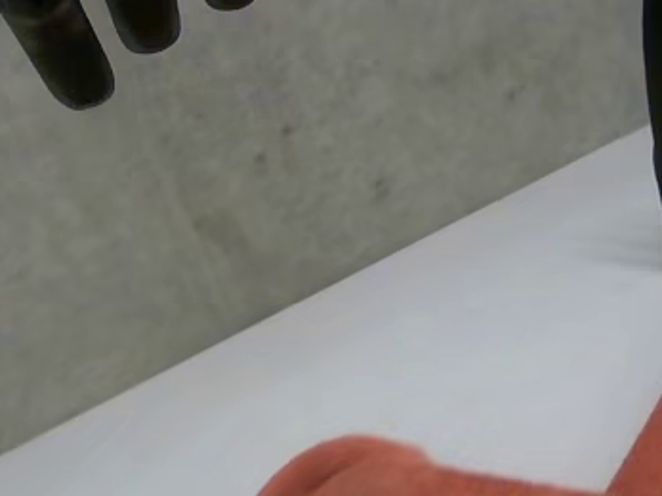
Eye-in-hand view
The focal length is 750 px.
Prompt: Hey, which is nearer the camera, the spot at column 187, row 107 or the spot at column 126, row 432?
Response: The spot at column 126, row 432.

Prompt: quick check: the spot at column 418, row 96 or the spot at column 8, row 315 closer to cam?
Response: The spot at column 8, row 315.

Prompt: What is the distance between the camera and the spot at column 533, row 119?
Response: 893 mm.

Prompt: What's the camera depth reading for the spot at column 458, row 56?
Response: 846 mm.

Prompt: What's the camera's distance to the spot at column 201, row 437?
Response: 551 mm.

Prompt: how far is it the spot at column 533, row 119 to the spot at column 126, row 432
Response: 579 mm.

Prompt: Determine the distance from the spot at column 418, row 96 to the spot at column 201, row 437.
Response: 458 mm.

